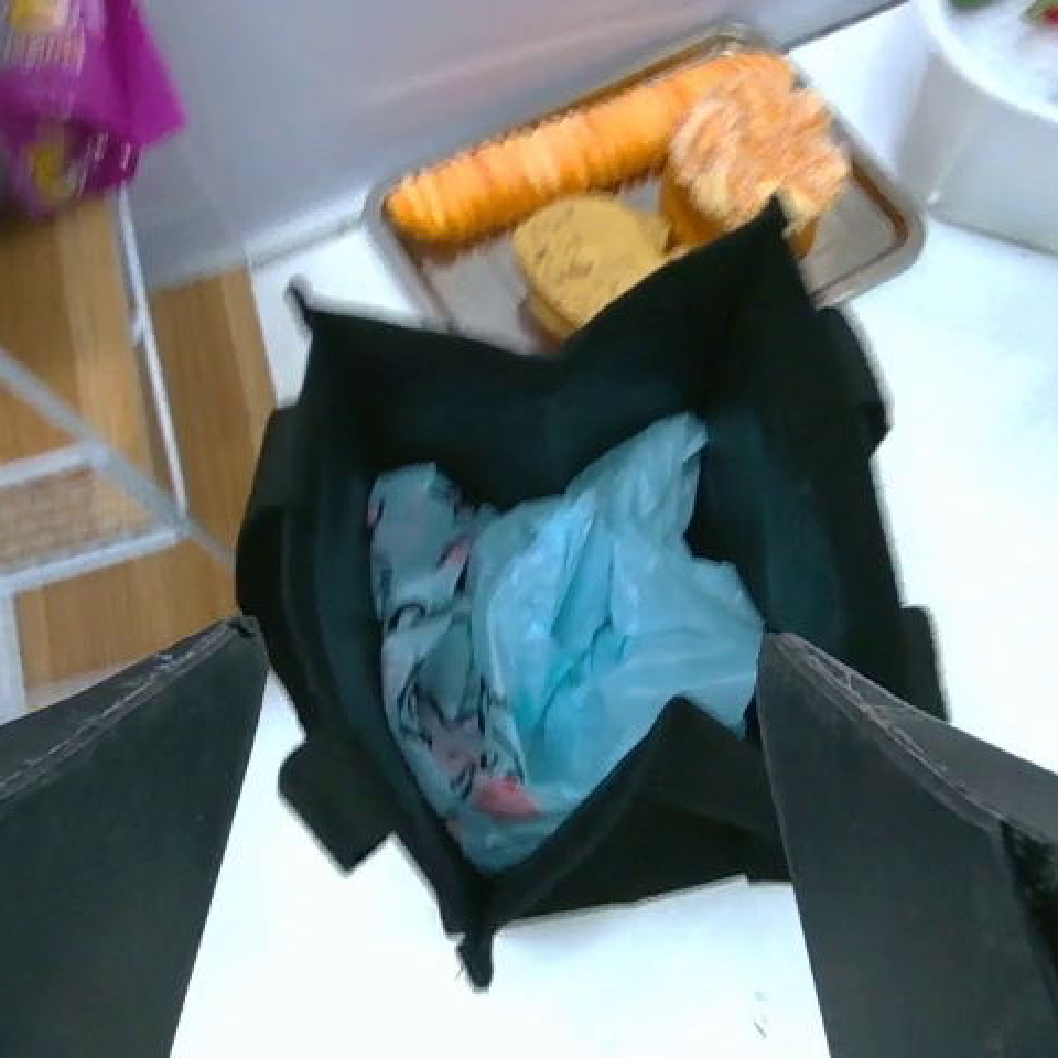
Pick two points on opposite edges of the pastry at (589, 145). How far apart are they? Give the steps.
True size: about 5.8 cm
Endpoints: (576, 111), (605, 185)
Apparent size = sqrt((605 - 576)^2 + (185 - 111)^2) = 79 px
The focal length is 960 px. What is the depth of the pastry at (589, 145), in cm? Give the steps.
Distance from the camera = focal length * true size / apparent size = 960 * 5.8 / 79 = 70.5 cm
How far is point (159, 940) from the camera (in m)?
0.112
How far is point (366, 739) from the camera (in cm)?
32.9
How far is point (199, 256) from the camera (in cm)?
67.1
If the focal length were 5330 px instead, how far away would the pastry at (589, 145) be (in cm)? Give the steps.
Distance from the camera = focal length * true size / apparent size = 5330 * 5.8 / 79 = 391.3 cm
